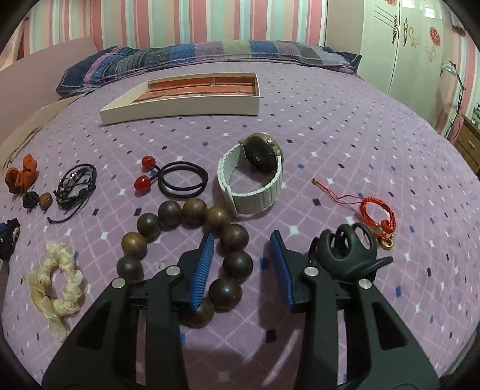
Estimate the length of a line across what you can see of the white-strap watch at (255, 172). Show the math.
Physical size ≈ 5.3 cm
Edge pixels: (220, 186), (283, 162)
Size in pixels = √((283 - 220)² + (186 - 162)²) = 67 px
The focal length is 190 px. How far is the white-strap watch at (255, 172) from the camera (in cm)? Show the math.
Depth = focal length · physical size / size in pixels = 190 · 5.3 / 67 = 15.0 cm
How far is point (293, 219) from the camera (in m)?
0.143
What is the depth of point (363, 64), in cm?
88.3
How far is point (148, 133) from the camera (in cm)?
25.2
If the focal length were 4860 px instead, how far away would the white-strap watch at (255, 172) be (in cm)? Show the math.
Depth = focal length · physical size / size in pixels = 4860 · 5.3 / 67 = 384.4 cm
